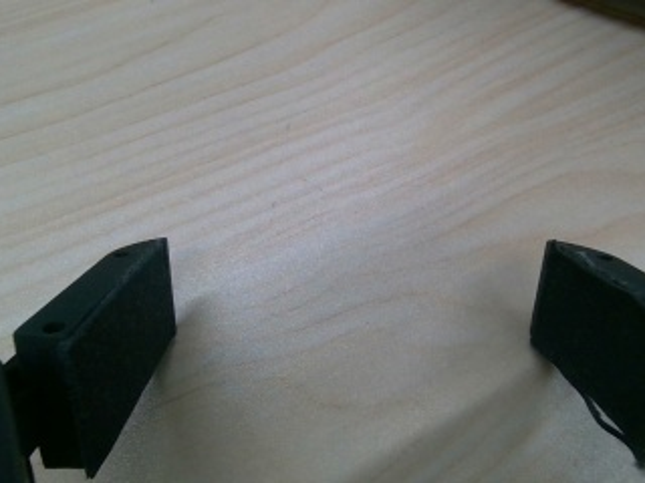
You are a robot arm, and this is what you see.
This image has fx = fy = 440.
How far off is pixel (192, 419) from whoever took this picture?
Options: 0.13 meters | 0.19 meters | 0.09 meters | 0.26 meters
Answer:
0.09 meters
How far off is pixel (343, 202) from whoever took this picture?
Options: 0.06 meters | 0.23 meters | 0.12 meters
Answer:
0.12 meters
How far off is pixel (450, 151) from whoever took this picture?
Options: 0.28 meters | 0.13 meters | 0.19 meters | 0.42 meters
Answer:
0.13 meters
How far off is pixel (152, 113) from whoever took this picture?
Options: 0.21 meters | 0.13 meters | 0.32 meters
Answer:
0.13 meters
